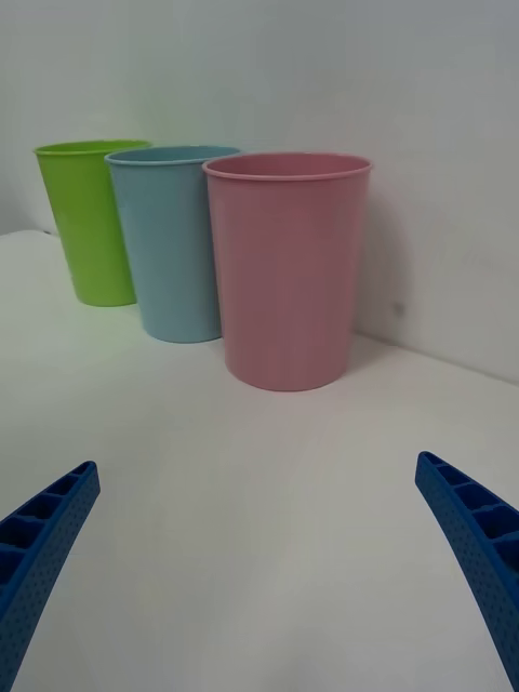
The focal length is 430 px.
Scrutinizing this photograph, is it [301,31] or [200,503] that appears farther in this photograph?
[301,31]

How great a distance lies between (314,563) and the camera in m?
0.291

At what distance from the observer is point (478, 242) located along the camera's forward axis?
0.428 meters

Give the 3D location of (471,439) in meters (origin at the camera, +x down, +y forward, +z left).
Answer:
(0.083, 0.390, -0.200)

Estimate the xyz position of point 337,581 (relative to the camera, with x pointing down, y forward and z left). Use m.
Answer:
(0.154, 0.280, -0.055)

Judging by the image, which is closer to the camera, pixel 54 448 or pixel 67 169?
pixel 54 448

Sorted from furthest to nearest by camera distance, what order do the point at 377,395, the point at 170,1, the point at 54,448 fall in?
the point at 170,1
the point at 377,395
the point at 54,448

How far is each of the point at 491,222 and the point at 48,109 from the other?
31.48 inches

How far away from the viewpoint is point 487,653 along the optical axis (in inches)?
9.52

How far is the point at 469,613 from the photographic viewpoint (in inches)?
10.23

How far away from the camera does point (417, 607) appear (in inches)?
10.41

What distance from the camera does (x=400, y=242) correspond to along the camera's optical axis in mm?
479

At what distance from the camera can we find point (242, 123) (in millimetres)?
542

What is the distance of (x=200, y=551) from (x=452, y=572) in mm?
173

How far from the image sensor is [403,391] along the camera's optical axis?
0.456 metres

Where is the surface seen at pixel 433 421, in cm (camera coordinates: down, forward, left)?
(7.0, 41.4, -17.4)

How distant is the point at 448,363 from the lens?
1.641 feet

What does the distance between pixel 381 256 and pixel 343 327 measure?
4.55 inches

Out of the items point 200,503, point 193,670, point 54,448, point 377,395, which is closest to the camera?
point 193,670

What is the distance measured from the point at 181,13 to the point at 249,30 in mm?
114

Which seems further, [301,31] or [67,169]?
[67,169]

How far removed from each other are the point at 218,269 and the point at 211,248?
6.8cm

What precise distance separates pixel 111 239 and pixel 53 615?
0.471 m
